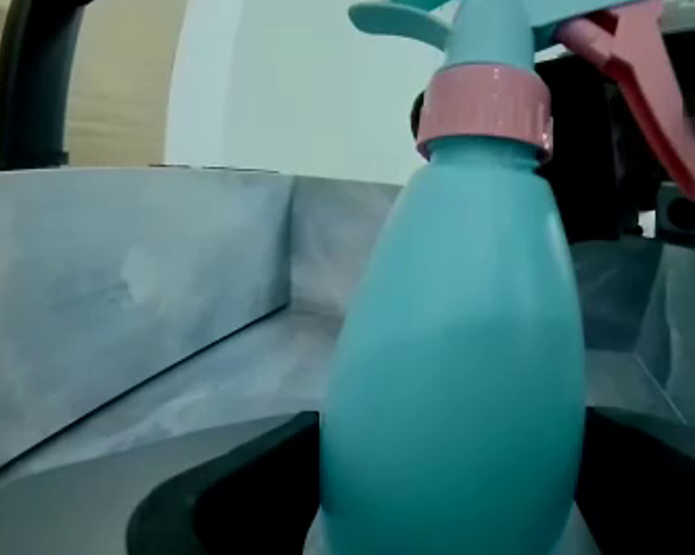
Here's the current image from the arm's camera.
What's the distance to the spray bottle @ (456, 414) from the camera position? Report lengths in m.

Roughly 0.069 m from the viewpoint.

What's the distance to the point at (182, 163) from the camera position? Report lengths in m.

Approximately 0.353 m.

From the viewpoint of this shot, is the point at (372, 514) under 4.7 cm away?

No

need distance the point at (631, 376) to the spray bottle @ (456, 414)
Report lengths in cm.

Approximately 23.3 cm.

